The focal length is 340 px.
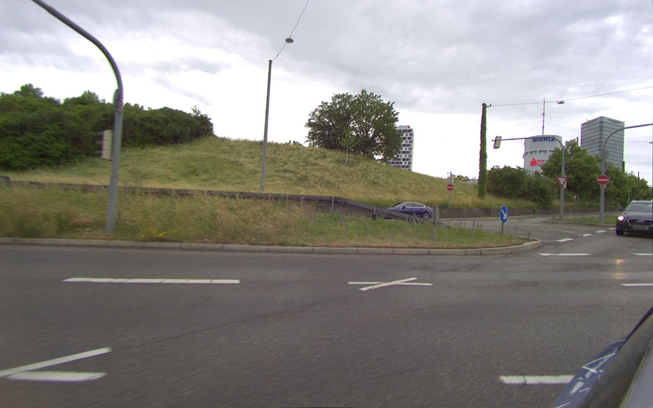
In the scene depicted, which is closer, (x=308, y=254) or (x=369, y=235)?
(x=308, y=254)

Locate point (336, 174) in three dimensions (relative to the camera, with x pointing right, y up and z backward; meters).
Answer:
(1.42, 2.53, -34.31)

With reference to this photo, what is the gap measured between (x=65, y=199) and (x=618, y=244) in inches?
754

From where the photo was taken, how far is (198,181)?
27823 mm

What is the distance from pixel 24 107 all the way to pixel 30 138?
7808mm

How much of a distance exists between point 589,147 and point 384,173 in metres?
39.5

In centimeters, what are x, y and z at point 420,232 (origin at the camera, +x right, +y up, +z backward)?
(335, -104, -1146)

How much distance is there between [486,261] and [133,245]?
361 inches

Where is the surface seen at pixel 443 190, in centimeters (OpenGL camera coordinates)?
(1249, 89, -3468)

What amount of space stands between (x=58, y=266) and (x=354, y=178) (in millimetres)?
28448

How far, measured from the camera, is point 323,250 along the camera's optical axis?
919 centimetres

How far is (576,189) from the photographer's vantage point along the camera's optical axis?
54022mm

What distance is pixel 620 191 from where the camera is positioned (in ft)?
238

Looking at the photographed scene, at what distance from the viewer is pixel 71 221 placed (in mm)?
9964

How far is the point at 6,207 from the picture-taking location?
10135 mm

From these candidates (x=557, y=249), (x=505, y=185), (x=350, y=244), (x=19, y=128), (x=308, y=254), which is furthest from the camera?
(x=505, y=185)

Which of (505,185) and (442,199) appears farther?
(505,185)

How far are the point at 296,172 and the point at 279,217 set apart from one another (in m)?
21.7

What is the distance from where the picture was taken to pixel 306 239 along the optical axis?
996 centimetres

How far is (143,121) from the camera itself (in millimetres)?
36109

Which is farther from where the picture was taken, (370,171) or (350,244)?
(370,171)

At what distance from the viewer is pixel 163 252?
28.1 ft

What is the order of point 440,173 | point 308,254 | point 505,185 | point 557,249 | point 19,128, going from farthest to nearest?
point 440,173 > point 505,185 > point 19,128 > point 557,249 > point 308,254
